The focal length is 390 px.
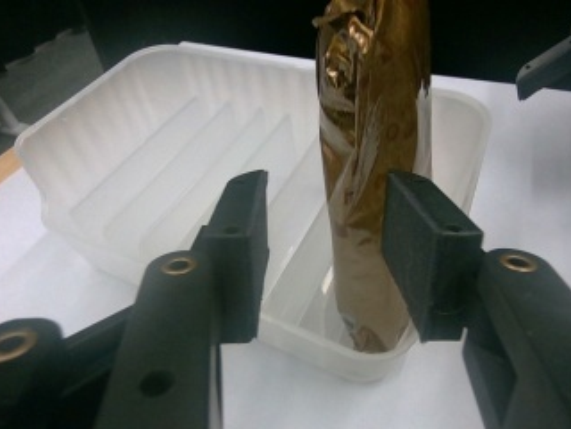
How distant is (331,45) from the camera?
0.11m

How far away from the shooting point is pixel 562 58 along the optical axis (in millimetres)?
242

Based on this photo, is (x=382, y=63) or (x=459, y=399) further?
(x=459, y=399)

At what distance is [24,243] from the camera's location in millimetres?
291

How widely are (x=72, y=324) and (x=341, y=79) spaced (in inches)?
8.81

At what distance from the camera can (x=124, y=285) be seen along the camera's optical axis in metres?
0.26

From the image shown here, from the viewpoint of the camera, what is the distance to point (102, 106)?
260 millimetres

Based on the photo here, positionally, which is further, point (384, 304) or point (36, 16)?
point (36, 16)

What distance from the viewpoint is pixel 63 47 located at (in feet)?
6.69

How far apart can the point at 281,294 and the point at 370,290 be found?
2.62 inches

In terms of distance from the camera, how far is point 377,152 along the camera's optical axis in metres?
0.12

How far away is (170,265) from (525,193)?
28.5 cm

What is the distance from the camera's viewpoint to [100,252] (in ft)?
0.75

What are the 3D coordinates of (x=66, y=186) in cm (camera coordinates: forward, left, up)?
(24.7, 13.6, 1.7)

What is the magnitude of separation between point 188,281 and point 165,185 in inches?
7.45

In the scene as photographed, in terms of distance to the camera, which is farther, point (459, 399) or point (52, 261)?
point (52, 261)

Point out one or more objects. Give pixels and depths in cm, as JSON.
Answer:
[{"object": "tub wall", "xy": [459, 134], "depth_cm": 20.7}, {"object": "packet", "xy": [370, 142], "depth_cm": 11.6}]

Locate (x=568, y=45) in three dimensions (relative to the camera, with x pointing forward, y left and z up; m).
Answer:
(0.241, -0.183, 0.109)
